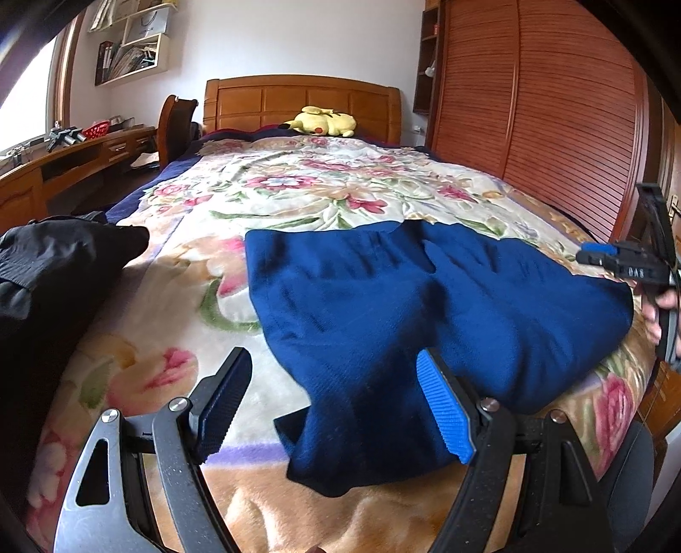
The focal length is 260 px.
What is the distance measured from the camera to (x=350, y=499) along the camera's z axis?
0.336 feet

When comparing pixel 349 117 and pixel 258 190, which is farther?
pixel 349 117

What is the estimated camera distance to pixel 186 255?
318mm

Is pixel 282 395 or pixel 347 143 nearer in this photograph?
pixel 282 395

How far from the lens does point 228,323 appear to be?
22.8cm

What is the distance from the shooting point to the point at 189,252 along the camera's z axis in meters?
0.325

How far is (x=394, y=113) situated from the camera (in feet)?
5.410

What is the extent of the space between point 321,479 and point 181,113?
4.789 ft

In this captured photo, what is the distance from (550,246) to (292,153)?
1099 mm

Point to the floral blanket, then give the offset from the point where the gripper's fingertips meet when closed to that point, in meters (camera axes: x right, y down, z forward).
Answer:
[298, 192], offset (-0.081, -0.253, 0.450)

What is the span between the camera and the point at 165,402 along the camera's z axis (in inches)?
5.62

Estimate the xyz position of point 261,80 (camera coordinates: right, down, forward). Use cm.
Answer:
(-49.7, -142.3, 135.3)

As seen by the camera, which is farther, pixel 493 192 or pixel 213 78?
pixel 213 78

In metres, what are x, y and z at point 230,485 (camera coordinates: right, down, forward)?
(-0.055, 0.105, 0.101)

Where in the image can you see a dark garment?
[55,264]

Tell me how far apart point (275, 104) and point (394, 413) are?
1923 millimetres

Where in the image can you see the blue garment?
[426,306]

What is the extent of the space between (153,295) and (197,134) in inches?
66.30

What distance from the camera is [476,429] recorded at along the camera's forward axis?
0.203 feet

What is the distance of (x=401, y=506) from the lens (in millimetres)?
100
